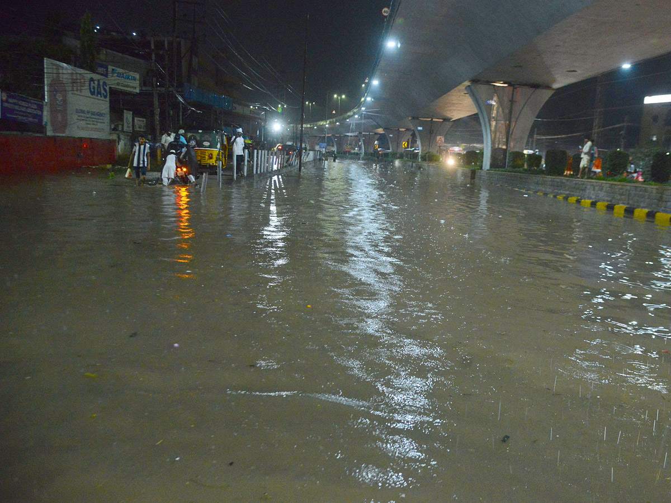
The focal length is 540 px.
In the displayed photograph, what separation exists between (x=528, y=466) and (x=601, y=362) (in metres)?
1.84

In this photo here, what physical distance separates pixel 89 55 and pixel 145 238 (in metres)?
33.1

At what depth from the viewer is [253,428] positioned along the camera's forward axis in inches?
116

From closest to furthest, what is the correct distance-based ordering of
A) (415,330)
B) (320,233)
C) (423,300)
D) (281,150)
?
(415,330)
(423,300)
(320,233)
(281,150)

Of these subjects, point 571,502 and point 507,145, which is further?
point 507,145

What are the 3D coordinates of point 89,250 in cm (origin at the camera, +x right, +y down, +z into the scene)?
(-345, -2, 761)

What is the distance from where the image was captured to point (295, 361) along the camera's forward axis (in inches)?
154

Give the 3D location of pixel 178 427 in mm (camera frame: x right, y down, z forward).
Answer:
(-850, 956, 2943)

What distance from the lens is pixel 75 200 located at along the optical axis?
1333cm

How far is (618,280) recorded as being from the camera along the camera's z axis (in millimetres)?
7125

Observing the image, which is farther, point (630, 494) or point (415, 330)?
point (415, 330)

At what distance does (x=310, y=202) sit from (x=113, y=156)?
19.9 m

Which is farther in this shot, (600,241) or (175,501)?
(600,241)

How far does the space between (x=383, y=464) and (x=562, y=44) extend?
2727 cm

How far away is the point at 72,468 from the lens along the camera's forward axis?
255cm

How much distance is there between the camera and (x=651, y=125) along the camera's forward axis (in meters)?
49.3

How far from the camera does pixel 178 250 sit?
786 centimetres

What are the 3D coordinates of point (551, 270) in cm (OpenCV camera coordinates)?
(302, 26, 761)

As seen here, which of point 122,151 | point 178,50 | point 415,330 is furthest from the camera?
point 178,50

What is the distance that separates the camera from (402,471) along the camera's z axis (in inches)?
104

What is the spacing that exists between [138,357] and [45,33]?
4538cm

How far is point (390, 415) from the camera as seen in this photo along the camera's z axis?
319cm

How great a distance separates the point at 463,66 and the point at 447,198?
18.3 m
